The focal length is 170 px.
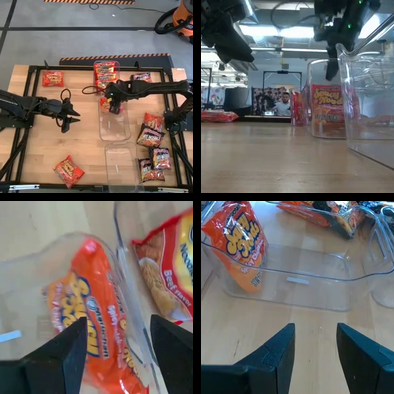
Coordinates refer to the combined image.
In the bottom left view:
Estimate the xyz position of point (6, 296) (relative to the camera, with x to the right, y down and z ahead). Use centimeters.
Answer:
(-11.2, -0.2, 21.8)

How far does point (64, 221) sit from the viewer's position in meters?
0.235

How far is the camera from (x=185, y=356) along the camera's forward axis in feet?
0.221

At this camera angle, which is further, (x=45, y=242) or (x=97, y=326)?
(x=45, y=242)

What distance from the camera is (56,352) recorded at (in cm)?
6.4

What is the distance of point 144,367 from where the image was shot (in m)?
0.240

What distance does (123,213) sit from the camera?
0.815 feet

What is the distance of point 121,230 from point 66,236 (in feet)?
0.254

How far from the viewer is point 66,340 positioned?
0.074 meters

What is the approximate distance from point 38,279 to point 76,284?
9.4cm

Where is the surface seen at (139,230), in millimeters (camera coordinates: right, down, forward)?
(63, -97, 251)

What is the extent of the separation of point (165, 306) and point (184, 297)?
32 millimetres

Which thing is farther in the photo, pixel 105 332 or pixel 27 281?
pixel 27 281

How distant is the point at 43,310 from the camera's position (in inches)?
8.81

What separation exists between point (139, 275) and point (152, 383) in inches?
6.00

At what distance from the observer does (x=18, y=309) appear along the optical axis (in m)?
0.219

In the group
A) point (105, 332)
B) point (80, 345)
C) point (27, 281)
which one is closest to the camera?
point (80, 345)
